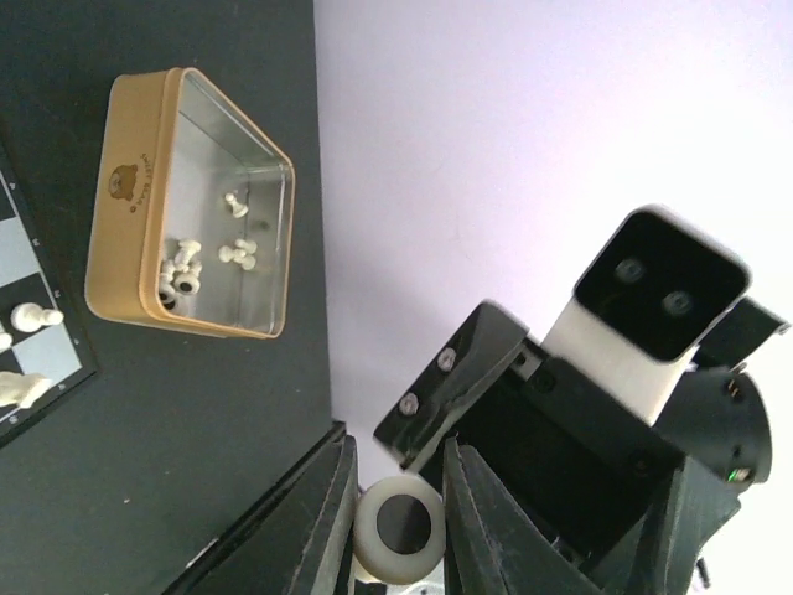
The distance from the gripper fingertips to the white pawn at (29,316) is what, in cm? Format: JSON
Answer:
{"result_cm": 25.9}
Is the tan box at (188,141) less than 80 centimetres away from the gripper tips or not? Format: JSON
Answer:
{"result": true}
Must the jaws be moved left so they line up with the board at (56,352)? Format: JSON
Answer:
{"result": true}
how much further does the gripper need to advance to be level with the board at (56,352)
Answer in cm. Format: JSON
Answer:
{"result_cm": 16.6}
